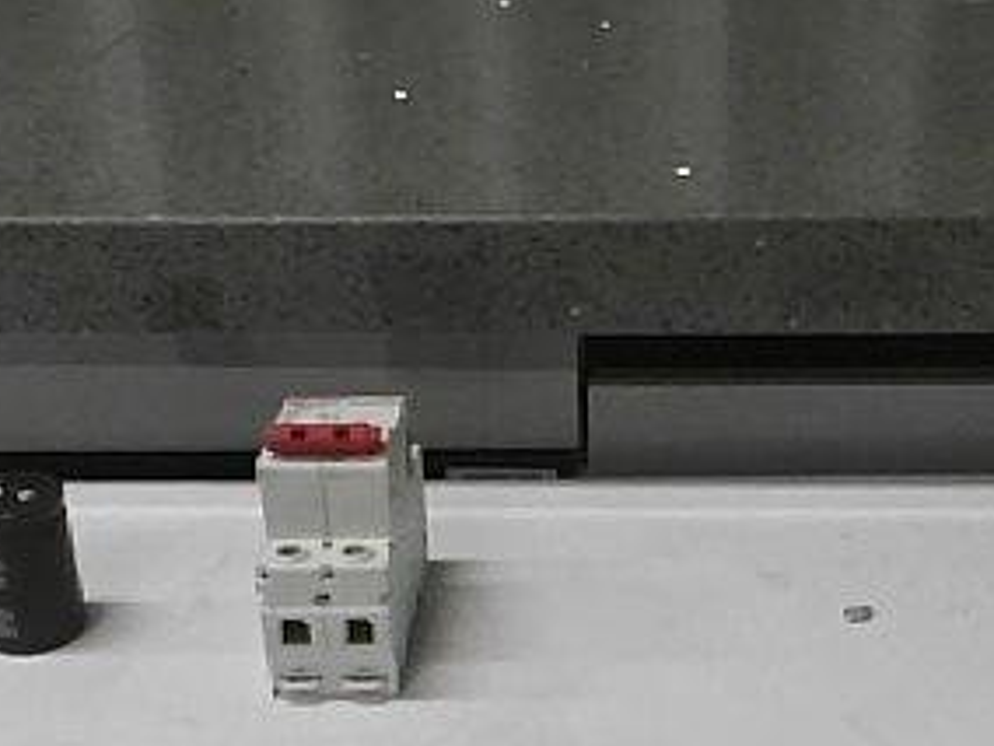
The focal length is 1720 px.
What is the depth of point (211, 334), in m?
0.576
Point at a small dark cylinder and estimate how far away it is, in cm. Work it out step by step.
Position in the image: (12, 516)
Edge pixels: (3, 473), (38, 652)
Size in pixels = sqrt((38 - 3)^2 + (652 - 473)^2) = 182 px
Actual size: about 5.2 cm
Distance from the camera = focal length * actual size / size in pixels = 1720 * 5.2 / 182 = 49.1 cm
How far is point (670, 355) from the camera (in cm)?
58.6
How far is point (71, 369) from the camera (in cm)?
58.9
